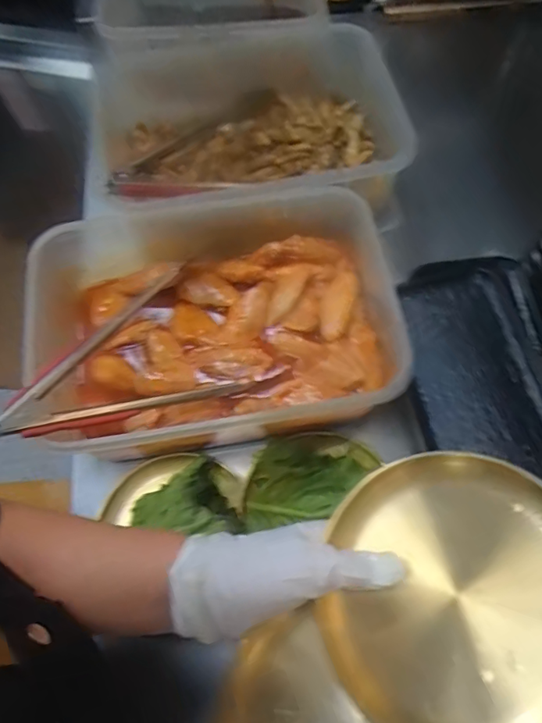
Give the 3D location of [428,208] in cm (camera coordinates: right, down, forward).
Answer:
(37.9, -36.7, 125.0)

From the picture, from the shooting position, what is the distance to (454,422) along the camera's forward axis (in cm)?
49.2

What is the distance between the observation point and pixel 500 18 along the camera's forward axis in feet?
2.840

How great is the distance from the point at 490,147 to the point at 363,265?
2.482 ft

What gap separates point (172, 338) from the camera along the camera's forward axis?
575 millimetres

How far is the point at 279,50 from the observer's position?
2.456ft

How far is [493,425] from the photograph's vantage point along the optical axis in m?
0.490

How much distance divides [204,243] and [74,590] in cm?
39.8

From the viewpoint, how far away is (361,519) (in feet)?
1.072

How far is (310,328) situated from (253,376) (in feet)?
0.270

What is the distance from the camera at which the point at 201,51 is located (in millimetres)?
694

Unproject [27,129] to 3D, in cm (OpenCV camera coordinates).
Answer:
(-57.5, -54.7, 124.2)

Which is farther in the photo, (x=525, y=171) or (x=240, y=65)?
(x=525, y=171)

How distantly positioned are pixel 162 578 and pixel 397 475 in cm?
16.0

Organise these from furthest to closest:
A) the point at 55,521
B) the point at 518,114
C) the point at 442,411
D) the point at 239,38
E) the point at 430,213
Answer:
the point at 430,213
the point at 518,114
the point at 239,38
the point at 442,411
the point at 55,521

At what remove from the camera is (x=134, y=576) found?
32.3 cm

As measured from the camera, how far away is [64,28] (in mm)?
922

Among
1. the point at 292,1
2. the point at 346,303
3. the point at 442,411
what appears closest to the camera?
the point at 442,411

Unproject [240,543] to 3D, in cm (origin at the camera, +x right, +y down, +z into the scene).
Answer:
(-1.9, 11.5, 32.7)

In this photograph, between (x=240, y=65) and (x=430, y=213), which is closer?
(x=240, y=65)

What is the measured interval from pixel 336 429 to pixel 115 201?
13.41 inches

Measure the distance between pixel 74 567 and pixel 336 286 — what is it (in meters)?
0.375

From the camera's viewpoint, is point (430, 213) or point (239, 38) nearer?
point (239, 38)
